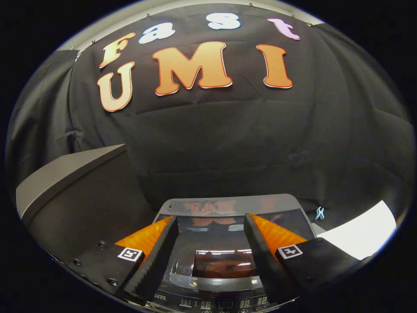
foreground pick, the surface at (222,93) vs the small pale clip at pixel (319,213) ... surface at (222,93)
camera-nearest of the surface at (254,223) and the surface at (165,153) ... surface at (254,223)
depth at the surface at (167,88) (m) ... 0.58
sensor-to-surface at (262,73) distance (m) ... 0.52
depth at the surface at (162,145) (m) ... 0.70
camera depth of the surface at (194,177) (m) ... 0.76
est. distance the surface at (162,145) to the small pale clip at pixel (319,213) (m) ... 1.40
